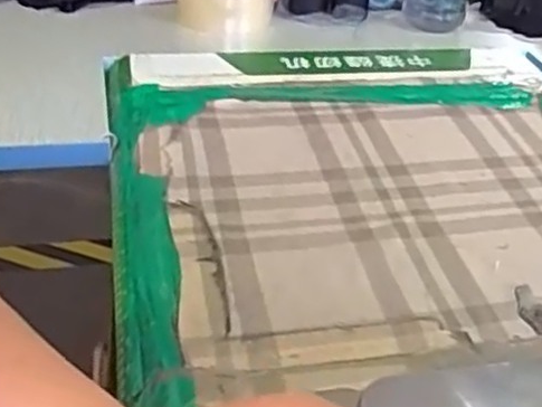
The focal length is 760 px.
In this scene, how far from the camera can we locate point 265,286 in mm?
557

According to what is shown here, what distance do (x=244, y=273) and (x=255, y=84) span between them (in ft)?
1.13

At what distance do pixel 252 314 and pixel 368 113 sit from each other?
35.2cm

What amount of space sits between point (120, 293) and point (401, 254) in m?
0.22

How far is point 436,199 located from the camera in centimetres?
67.0

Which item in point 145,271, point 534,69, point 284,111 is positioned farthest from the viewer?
point 534,69

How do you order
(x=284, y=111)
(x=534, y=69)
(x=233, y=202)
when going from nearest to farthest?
(x=233, y=202) → (x=284, y=111) → (x=534, y=69)

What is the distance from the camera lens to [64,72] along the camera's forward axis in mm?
1027

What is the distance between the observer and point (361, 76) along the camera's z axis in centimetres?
89.6

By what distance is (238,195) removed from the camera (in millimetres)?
657

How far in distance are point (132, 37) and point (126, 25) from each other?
1.8cm

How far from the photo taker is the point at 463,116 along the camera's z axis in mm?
810

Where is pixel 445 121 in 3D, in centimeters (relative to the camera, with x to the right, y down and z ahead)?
(18.7, -8.8, 80.1)

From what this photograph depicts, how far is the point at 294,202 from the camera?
65.4 centimetres

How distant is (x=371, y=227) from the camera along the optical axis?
62.6cm

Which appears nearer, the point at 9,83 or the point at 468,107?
the point at 468,107

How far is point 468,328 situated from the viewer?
52.6 centimetres

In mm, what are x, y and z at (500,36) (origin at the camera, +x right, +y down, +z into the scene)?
(323, -235, 1049)

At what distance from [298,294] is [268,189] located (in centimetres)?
14.4

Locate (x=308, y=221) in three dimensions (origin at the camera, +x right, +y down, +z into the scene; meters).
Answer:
(0.032, 0.016, 0.630)

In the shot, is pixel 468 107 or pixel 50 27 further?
pixel 50 27

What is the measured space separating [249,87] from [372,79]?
0.497 ft

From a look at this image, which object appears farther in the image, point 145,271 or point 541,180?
point 541,180
